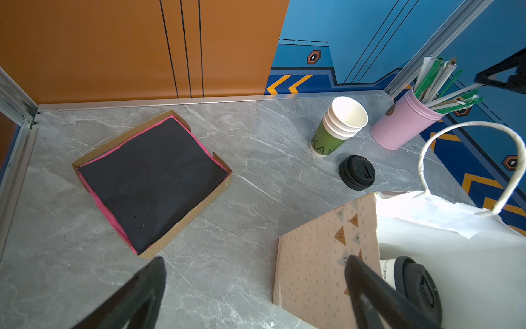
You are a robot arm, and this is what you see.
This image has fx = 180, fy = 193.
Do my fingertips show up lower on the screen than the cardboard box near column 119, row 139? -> yes
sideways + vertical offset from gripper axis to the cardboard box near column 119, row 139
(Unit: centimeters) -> 27.8 left, then 4.3 down
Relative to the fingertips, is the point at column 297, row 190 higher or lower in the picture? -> higher
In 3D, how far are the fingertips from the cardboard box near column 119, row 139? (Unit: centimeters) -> 40.3
